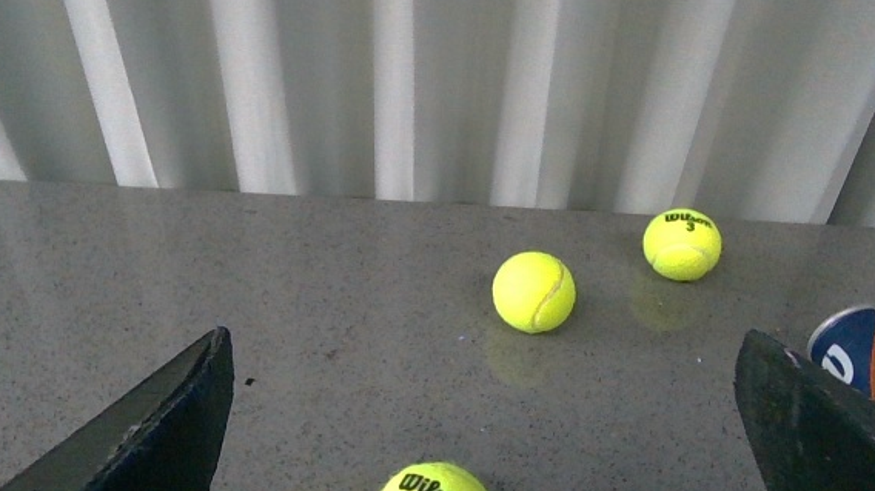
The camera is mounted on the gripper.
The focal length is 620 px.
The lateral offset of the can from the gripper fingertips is ten inches right.
